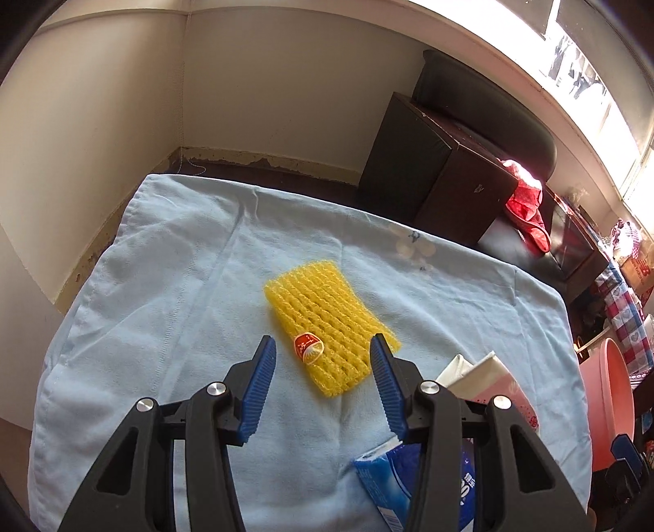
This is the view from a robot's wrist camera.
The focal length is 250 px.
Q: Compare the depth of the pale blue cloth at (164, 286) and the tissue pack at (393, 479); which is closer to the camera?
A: The tissue pack.
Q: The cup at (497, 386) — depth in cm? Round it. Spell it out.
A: Eleven centimetres.
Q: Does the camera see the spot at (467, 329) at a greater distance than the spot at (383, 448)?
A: Yes.
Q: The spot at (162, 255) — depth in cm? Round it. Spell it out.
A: Fifteen centimetres.
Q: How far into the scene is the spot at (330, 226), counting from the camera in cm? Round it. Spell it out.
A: Twenty centimetres.
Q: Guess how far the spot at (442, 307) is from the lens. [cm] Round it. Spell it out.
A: Nineteen centimetres.
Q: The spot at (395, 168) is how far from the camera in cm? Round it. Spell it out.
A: Sixty-nine centimetres.
